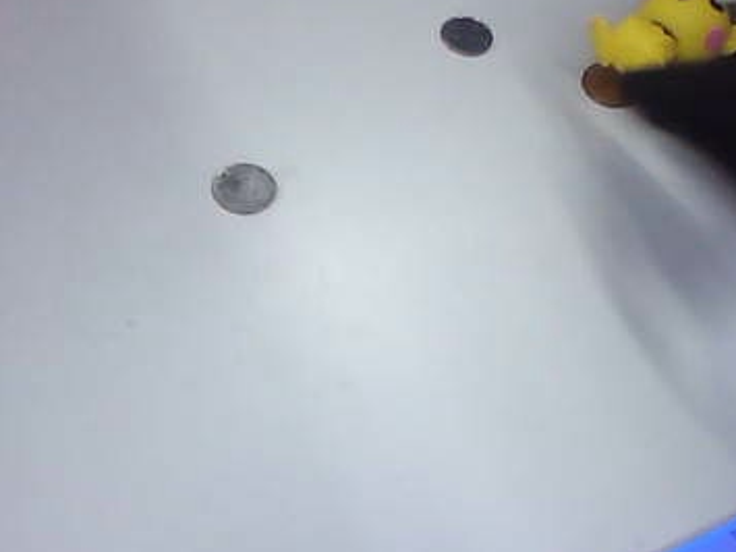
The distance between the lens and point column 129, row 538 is 0.227 m.
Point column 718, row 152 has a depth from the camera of 0.319 m.
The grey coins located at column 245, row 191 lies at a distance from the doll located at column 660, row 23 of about 0.151 m.
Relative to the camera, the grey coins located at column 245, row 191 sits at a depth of 0.286 m.
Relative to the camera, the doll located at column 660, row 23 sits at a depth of 0.318 m.
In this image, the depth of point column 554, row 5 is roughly 0.348 m.
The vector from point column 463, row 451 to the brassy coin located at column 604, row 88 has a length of 0.148 m.
